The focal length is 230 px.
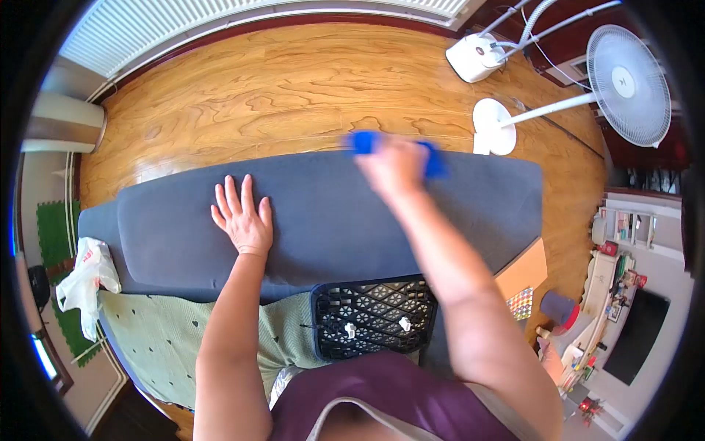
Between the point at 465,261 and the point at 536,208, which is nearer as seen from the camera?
the point at 465,261

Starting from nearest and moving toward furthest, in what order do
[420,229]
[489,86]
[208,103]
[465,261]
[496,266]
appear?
[465,261]
[420,229]
[496,266]
[208,103]
[489,86]

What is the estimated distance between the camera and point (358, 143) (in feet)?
1.23

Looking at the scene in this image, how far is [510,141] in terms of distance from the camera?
1162 mm

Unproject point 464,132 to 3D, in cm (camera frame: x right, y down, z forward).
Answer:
(62.4, -53.0, 112.8)

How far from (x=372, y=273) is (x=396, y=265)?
0.05 m

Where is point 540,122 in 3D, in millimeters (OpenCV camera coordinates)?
(1547, -851, 1279)

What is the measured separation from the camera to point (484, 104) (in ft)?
3.67

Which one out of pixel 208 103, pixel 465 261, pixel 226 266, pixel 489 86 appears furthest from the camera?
pixel 489 86

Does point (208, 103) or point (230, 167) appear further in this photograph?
point (208, 103)

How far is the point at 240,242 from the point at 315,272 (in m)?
0.15

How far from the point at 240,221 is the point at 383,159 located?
0.890 feet

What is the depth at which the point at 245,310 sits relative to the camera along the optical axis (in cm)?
28.7

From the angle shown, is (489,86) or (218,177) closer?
(218,177)

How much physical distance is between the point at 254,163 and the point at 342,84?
0.85m

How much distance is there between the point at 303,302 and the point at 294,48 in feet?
3.94

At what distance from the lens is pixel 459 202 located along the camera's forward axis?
1.416ft

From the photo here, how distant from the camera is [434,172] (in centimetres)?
41.8

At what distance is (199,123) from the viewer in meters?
0.86

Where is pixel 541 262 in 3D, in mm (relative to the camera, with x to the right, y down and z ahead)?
(512, 108, 467)

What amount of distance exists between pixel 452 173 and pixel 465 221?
0.10m

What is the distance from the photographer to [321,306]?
0.59m

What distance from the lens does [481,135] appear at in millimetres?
1124
